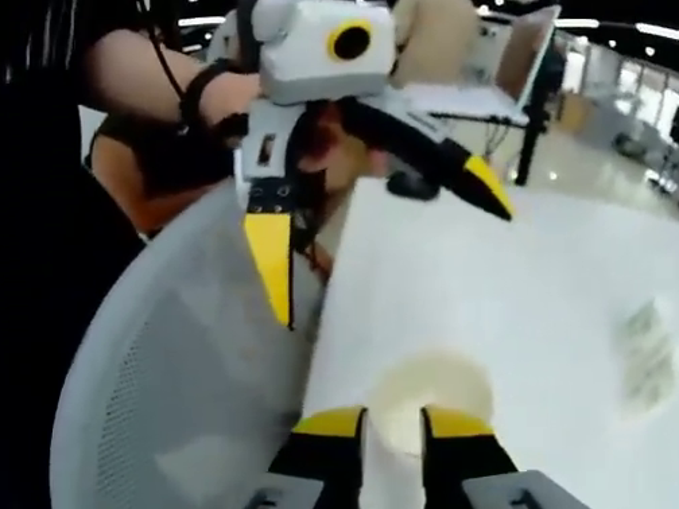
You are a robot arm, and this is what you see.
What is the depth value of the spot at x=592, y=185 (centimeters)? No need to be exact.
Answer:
216
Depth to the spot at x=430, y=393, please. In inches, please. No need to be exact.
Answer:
6
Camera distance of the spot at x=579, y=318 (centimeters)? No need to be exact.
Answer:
26
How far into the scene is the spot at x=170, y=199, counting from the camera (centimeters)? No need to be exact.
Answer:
69
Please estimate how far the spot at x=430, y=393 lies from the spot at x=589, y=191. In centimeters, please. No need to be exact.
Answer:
321
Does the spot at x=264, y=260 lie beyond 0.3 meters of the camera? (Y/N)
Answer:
N
